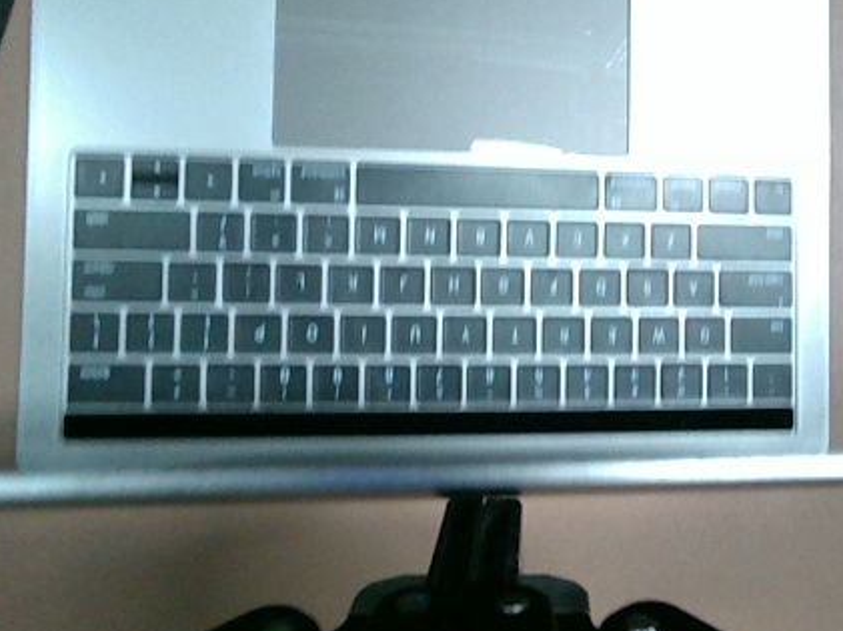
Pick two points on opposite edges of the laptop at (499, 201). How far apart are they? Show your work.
Actual size ≈ 30.3 cm
Opposite edges: (28, 180), (828, 216)
Apparent size = √((828 - 28)² + (216 - 180)²) = 801 px
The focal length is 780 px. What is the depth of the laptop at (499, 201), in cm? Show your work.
Depth = focal length × actual size / apparent size = 780 × 30.3 / 801 = 29.5 cm
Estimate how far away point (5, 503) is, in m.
0.273
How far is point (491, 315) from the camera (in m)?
0.295
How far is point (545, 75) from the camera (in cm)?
30.2
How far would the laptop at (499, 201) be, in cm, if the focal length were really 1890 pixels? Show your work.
Depth = focal length × actual size / apparent size = 1890 × 30.3 / 801 = 71.5 cm
